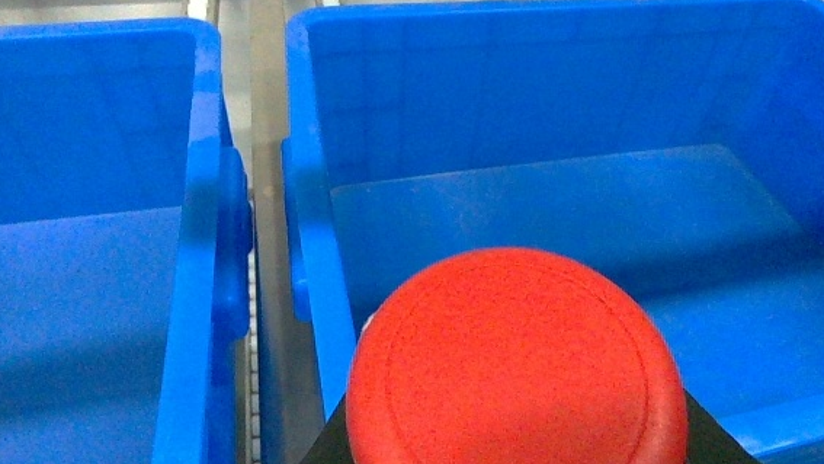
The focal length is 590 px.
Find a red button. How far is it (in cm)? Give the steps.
Location: (518, 389)
Opposite edges: (348, 387), (683, 387)
Span in pixels = 683 - 348 = 335 px
Actual span ≈ 3.8 cm
Depth = focal length * actual span / span in pixels = 590 * 3.8 / 335 = 6.7 cm
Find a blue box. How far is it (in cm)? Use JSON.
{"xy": [548, 92], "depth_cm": 47.8}
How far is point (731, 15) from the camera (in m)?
0.47
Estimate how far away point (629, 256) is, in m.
0.48
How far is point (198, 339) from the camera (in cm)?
21.3
